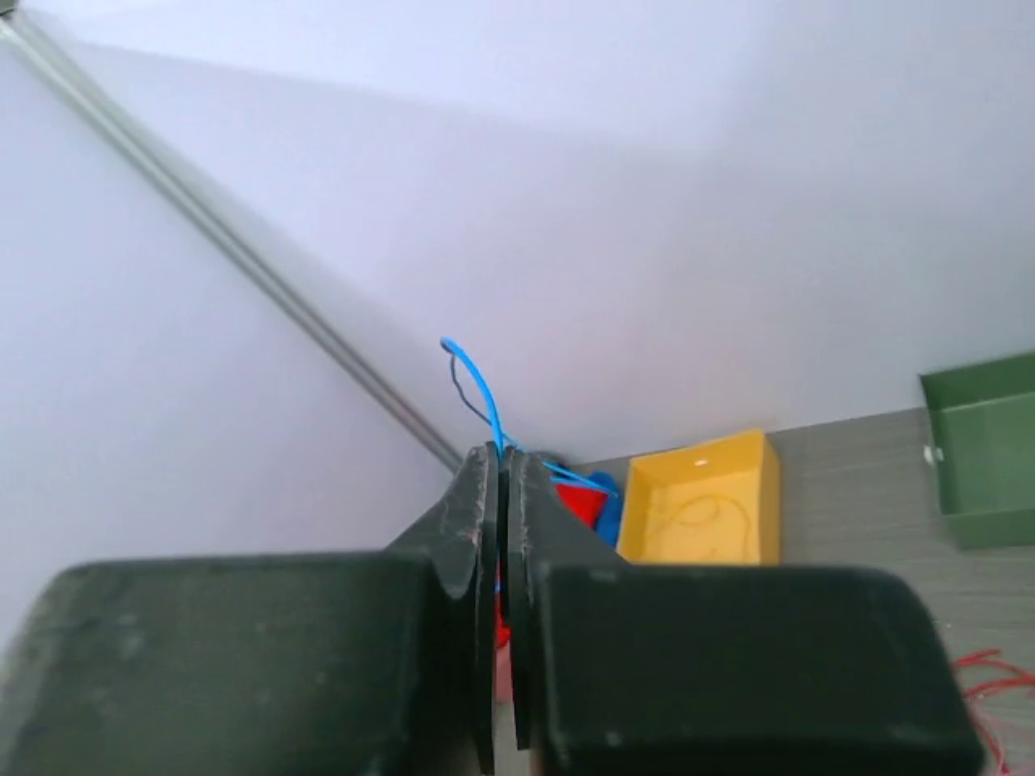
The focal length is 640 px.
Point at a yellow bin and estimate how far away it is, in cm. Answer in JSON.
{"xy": [702, 505], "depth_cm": 81.5}
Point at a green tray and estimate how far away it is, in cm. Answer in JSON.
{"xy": [982, 403], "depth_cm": 67.4}
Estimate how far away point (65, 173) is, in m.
0.78
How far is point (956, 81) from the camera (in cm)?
48.6
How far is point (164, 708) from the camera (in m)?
0.03
